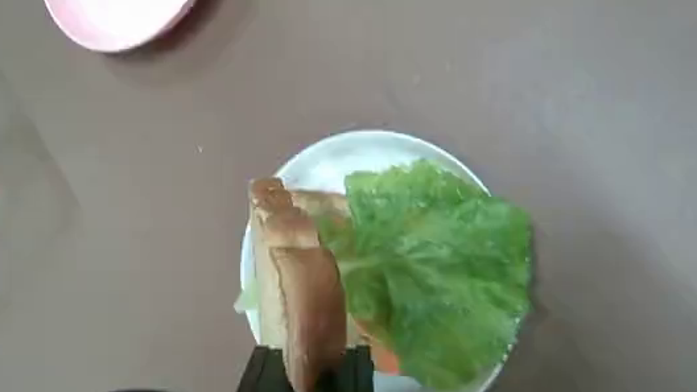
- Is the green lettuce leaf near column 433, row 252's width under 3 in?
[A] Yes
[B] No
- B
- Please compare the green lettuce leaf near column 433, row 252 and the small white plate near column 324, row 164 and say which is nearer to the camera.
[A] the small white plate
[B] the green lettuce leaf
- B
